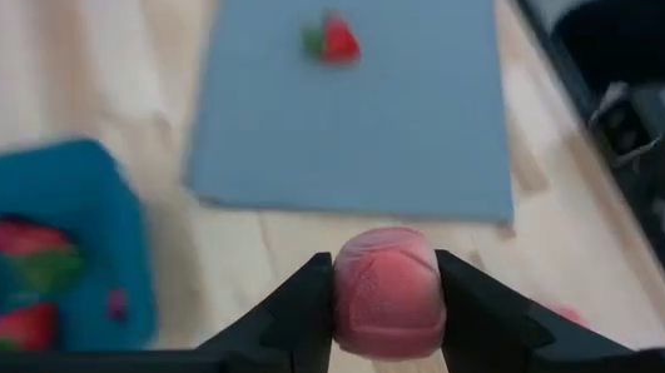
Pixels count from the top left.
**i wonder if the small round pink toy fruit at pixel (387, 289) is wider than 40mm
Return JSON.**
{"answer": false}

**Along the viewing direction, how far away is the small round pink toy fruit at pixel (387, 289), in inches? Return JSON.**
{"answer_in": 3.4}

